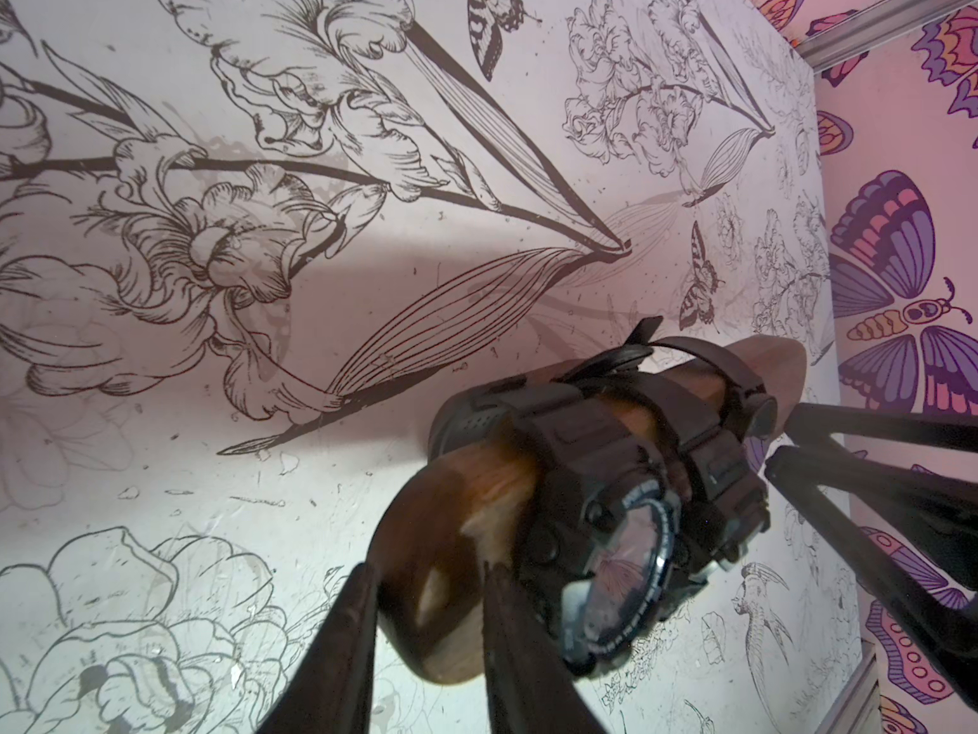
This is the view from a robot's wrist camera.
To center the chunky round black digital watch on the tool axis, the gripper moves 4.5 cm to the right and 0.1 cm up.
